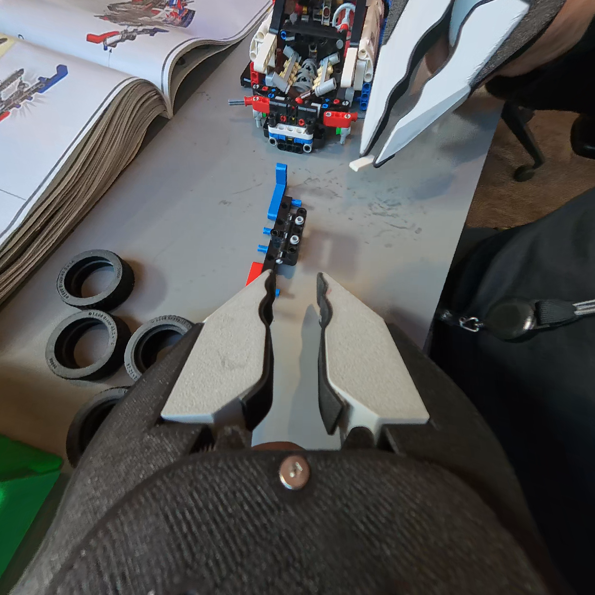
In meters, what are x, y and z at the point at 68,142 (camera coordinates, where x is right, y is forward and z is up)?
(-0.163, 0.177, 0.110)

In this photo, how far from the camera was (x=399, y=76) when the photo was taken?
0.163 m

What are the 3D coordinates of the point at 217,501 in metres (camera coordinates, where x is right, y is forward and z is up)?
(-0.015, 0.046, -0.037)

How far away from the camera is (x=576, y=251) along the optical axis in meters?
0.155

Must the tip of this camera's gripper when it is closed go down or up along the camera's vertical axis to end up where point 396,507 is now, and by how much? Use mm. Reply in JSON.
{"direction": "down", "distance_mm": 53}

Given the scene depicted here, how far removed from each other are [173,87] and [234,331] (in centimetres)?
26.7

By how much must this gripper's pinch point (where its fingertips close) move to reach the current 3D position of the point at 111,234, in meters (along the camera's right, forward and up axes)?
(-0.145, 0.042, 0.034)

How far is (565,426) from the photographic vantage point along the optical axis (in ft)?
0.432

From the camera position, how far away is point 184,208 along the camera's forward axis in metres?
0.205

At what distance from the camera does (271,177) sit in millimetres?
219

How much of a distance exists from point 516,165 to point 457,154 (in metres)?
1.319

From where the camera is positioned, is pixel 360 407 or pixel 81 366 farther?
pixel 81 366

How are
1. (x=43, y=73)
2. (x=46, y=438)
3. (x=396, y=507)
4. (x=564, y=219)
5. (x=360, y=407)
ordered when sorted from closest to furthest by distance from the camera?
(x=396, y=507) < (x=360, y=407) < (x=46, y=438) < (x=564, y=219) < (x=43, y=73)

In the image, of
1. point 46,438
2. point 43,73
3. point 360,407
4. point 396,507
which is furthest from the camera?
point 43,73

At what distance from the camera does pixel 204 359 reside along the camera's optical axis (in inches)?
3.13

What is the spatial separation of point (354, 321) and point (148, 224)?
0.186m

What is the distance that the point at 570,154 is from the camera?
1166 mm

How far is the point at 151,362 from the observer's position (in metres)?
0.157

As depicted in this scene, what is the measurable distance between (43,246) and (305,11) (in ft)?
1.172

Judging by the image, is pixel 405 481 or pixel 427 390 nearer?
pixel 405 481

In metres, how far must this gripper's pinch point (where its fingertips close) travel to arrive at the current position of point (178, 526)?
0.124

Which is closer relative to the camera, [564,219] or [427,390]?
[427,390]

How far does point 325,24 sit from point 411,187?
18.8 cm

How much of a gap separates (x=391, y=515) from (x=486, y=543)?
0.049 ft

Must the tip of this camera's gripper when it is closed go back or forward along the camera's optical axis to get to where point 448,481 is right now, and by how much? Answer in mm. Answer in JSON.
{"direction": "back", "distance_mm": 102}

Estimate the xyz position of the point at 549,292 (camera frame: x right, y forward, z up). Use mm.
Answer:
(156, 155, 3)

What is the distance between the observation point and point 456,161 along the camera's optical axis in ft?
0.760
